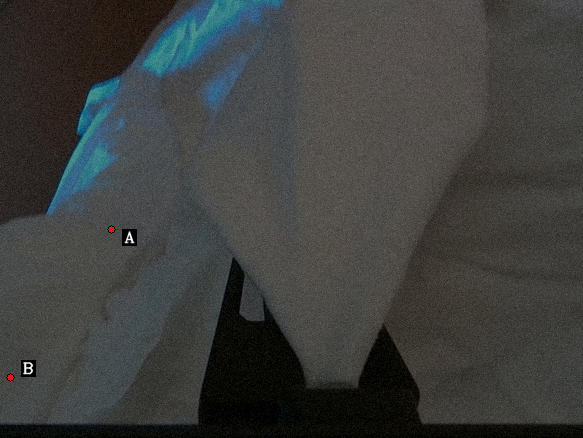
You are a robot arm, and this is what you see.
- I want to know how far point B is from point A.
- 9.3 in.
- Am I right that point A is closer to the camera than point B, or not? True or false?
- False.
